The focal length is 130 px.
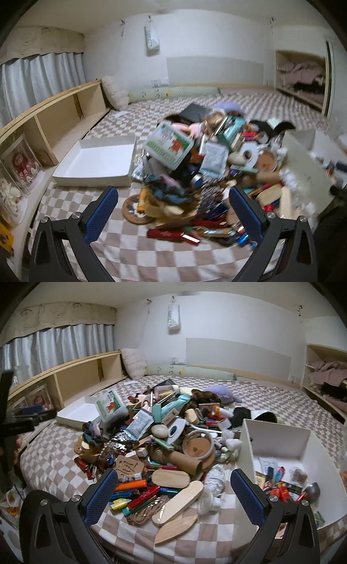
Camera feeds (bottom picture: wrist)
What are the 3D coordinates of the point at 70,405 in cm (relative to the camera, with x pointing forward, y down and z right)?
(61.1, -15.8, -62.4)

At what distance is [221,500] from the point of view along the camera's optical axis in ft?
0.842

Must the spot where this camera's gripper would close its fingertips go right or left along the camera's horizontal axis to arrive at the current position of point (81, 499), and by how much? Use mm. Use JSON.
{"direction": "left", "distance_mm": 59}

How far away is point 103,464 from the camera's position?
33.8cm

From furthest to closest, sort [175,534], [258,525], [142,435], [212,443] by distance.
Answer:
[142,435]
[212,443]
[175,534]
[258,525]

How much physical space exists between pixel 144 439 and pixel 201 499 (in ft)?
0.759

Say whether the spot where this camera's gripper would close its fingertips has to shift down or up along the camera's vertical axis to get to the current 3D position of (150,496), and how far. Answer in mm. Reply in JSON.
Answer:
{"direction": "down", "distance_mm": 102}

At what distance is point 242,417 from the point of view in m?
0.477

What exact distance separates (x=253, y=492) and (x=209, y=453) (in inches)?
10.48

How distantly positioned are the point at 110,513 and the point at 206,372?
126.9 cm

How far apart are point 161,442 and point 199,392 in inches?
11.84

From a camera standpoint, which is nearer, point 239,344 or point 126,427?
point 126,427

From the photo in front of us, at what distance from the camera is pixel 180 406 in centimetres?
41.8

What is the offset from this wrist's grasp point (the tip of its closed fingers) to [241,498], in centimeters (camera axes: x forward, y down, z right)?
(-4.5, 1.5, 5.0)

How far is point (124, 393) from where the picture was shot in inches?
33.82

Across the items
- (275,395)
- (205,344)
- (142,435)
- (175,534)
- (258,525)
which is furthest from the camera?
(205,344)

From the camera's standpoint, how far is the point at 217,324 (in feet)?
3.103

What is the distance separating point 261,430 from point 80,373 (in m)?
1.329

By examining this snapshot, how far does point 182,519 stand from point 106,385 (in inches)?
46.04

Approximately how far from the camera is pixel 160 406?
16.44 inches

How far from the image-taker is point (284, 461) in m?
0.317

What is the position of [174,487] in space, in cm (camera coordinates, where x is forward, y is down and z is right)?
(28.4, 12.7, 0.0)

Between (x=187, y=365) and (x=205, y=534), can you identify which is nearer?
(x=205, y=534)

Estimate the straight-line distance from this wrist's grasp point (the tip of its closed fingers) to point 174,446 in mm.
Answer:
260

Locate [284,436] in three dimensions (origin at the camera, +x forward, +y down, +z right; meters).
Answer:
(0.306, 0.013, 0.330)

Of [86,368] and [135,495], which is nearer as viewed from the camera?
[135,495]

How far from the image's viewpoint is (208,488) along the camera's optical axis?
257 millimetres
